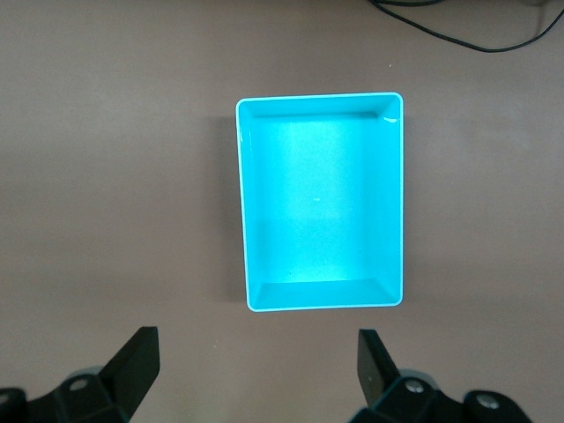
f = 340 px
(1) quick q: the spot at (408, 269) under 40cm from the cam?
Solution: No.
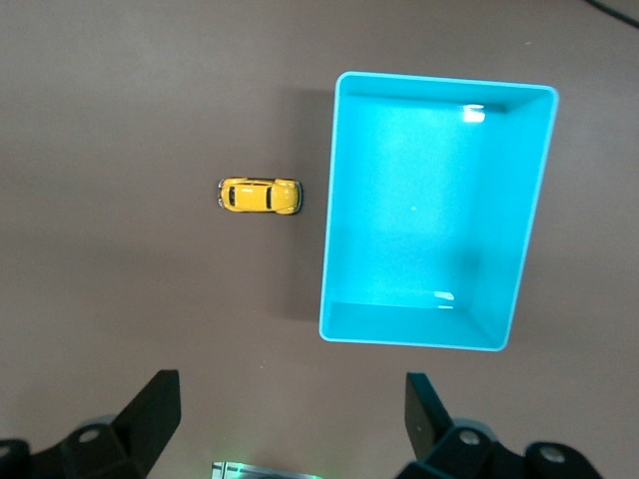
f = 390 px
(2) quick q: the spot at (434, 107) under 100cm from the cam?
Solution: Yes.
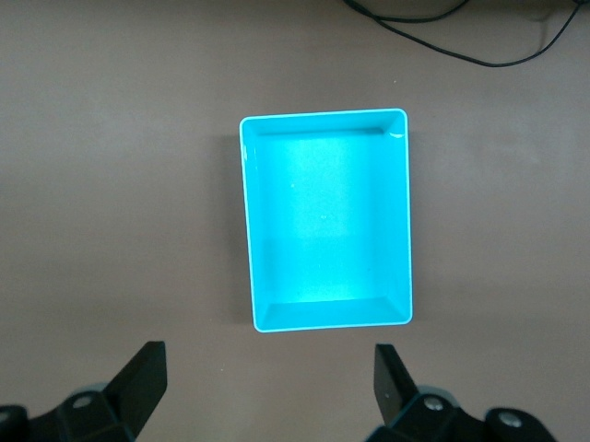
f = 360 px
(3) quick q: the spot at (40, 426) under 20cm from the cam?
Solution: Yes.
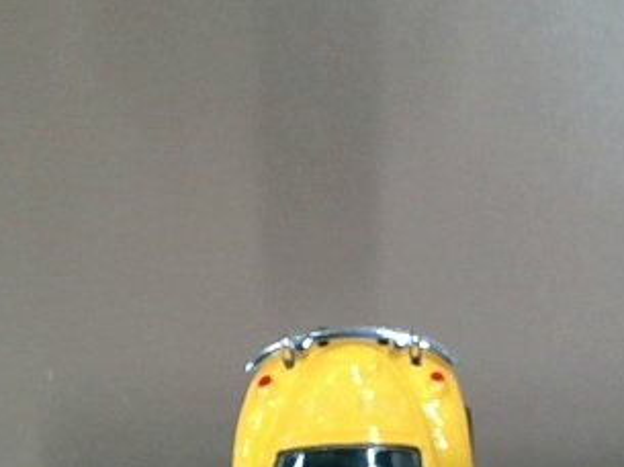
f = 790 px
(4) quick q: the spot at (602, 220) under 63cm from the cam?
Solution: Yes.
